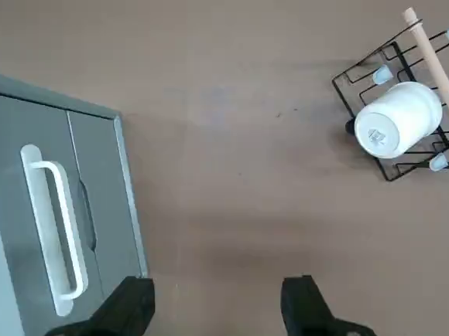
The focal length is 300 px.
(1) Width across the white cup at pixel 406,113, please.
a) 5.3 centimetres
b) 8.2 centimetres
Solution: b)
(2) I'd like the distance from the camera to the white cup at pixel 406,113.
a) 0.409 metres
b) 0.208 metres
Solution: a)
